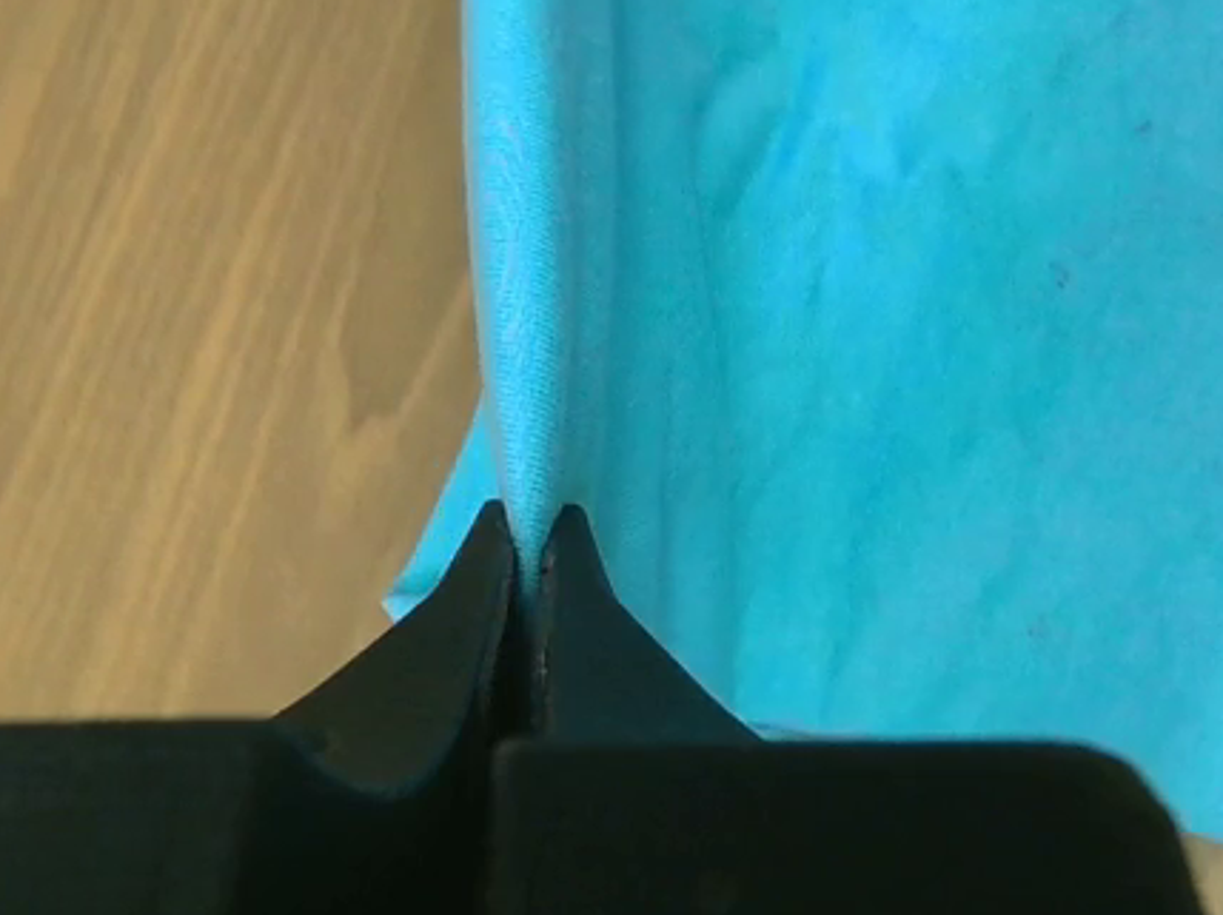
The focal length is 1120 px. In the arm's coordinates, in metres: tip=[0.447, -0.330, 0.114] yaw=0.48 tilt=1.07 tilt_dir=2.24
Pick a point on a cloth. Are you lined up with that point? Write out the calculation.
Cloth: at (979, 69)
Going straight down, the gripper lands at: (681, 544)
Gap right in the image: about 0.062 m
Gap up in the image: about 0.089 m
Image right, in the arm's axes = (cos(yaw), sin(yaw)) = (cos(0.48), sin(0.48)) = (0.887, 0.462)
Image up, in the arm's axes = (-sin(yaw), cos(yaw)) = (-0.462, 0.887)
Move = gap right * image right + gap up * image up = 0.062 * (0.887, 0.462) + 0.089 * (-0.462, 0.887) = (0.014, 0.108) m
New position = tip + move = (0.447, -0.330) + (0.014, 0.108) = (0.461, -0.222) m
Length of the move = sqrt(0.014^2 + 0.108^2) = 0.109 m
Lined up (within 0.02 m)? 0.109 >= 0.02, so no
